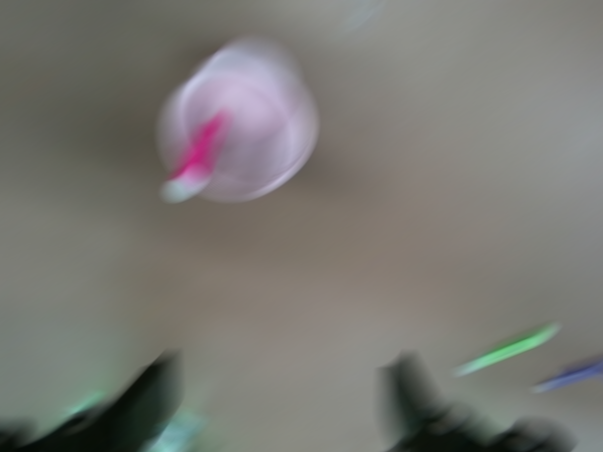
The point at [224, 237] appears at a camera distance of 16.0 in.
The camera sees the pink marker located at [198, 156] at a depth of 9.4 in.
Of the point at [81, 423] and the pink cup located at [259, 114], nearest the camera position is the point at [81, 423].
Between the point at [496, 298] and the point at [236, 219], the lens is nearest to the point at [236, 219].
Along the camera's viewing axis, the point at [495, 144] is 14.2 in out.
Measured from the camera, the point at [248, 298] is 18.5 in away.
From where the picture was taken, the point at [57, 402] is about 23.2 in away.
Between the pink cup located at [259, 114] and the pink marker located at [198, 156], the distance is 3.7 in.
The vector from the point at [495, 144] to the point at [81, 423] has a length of 15.3 in.
